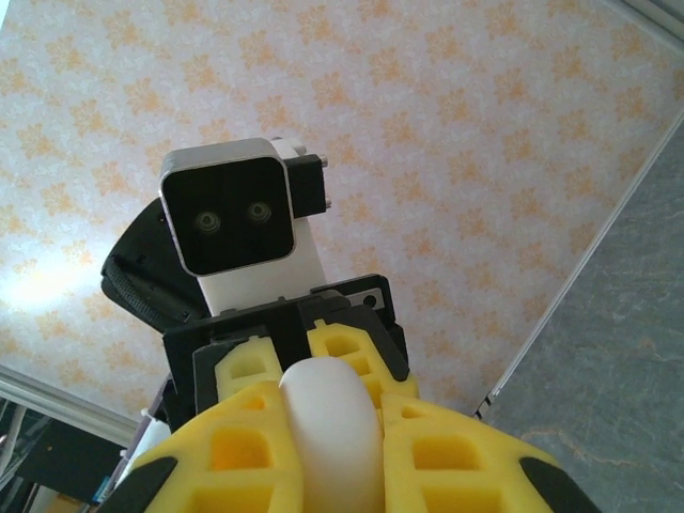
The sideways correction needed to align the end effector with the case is 3 millimeters left.
